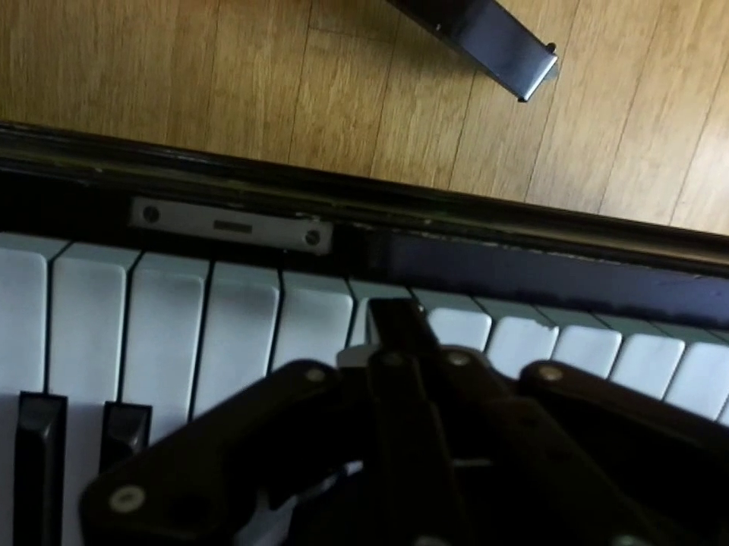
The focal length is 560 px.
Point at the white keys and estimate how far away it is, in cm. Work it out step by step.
Pixel: (234, 318)
Edge pixels: (202, 338), (271, 350)
Apparent size = sqrt((271 - 202)**2 + (350 - 338)**2) = 70 px
True size ~ 2.3 cm
Depth = focal length * true size / apparent size = 560 * 2.3 / 70 = 18.4 cm
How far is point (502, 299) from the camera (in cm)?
20.5
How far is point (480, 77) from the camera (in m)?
0.86
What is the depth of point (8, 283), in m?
0.17
